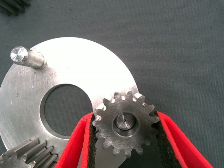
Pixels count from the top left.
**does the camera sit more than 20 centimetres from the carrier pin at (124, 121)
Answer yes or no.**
No.

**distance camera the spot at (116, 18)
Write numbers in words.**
Thirteen centimetres.

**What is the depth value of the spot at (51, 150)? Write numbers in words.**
Twelve centimetres.

